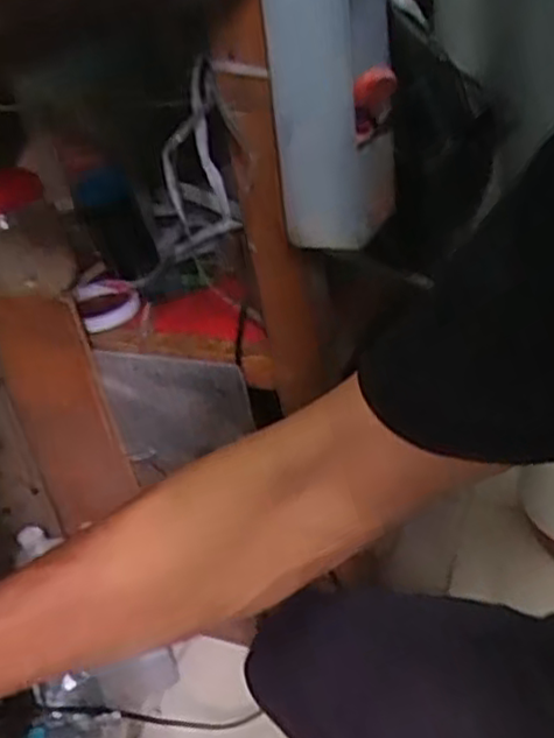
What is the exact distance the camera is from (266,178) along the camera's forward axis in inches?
22.41

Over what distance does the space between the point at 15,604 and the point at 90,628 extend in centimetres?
3.8

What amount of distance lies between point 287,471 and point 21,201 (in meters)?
0.557

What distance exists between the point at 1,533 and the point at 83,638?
541 mm

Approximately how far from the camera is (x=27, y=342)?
2.656 feet

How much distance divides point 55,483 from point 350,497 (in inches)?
23.81

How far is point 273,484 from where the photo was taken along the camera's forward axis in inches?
15.80

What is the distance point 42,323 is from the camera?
0.814m

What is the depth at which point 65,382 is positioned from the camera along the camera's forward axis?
2.856 feet

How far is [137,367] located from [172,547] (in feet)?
1.264

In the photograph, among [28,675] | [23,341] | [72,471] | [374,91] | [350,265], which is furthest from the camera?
[72,471]

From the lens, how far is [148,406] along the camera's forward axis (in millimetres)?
754

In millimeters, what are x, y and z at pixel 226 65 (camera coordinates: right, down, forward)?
(-35, -210, 533)

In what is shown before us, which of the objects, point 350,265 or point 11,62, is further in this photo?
point 350,265

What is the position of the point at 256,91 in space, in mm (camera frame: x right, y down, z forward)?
(-15, -200, 553)

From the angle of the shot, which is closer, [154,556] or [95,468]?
[154,556]

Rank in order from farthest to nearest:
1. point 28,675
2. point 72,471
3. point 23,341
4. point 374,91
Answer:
1. point 72,471
2. point 23,341
3. point 374,91
4. point 28,675

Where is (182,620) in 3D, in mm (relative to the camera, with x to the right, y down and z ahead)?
(-48, 128, 400)

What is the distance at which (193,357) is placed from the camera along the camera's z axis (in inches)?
28.49

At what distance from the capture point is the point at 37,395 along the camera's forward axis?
33.61 inches

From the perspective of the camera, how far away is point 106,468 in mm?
951

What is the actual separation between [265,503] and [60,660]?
12.5 cm

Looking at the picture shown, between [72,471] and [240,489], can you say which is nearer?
[240,489]
